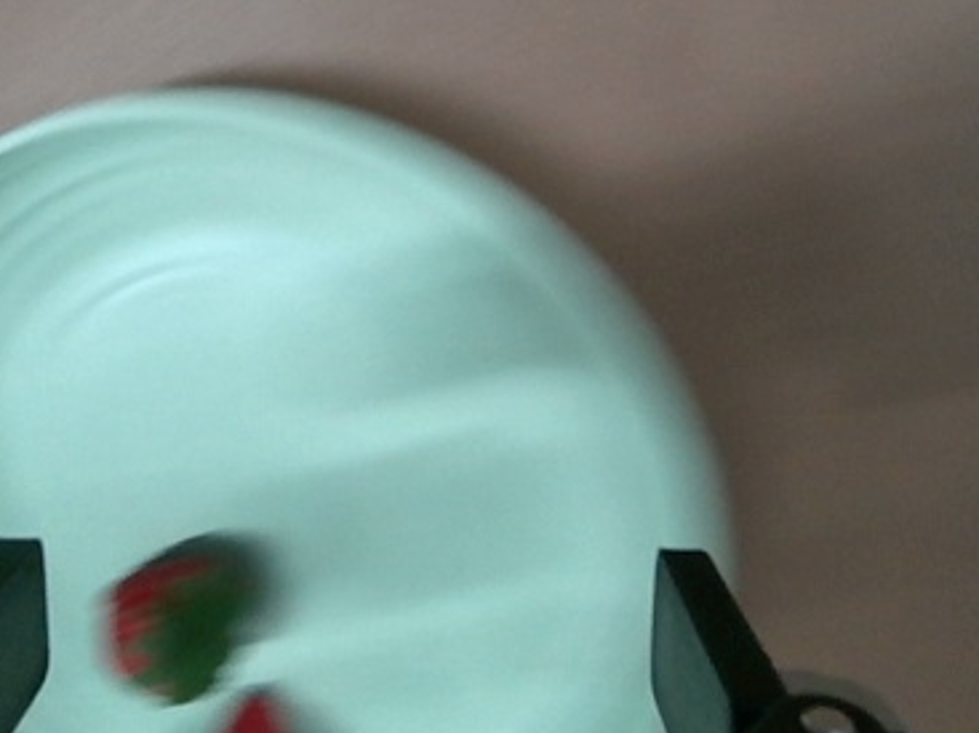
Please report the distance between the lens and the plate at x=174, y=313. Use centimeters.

22.4 centimeters.

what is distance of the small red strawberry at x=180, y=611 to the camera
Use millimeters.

235 millimeters.

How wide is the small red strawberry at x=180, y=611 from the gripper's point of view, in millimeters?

29 millimeters.

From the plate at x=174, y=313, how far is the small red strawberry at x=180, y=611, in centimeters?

7.0 centimeters.

